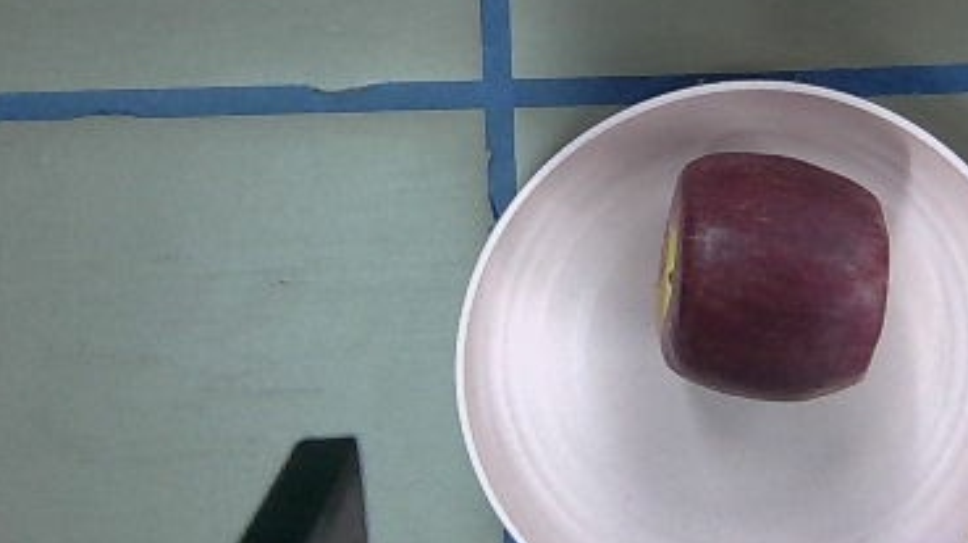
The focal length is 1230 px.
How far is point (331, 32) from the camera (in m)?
0.415
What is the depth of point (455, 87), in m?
0.419
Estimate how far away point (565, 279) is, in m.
0.422
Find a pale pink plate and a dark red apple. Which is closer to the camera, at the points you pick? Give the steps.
Pale pink plate: at (709, 518), depth ≈ 43.9 cm
Dark red apple: at (772, 261), depth ≈ 34.9 cm
Compare the depths: 34.9 < 43.9
Closer: dark red apple
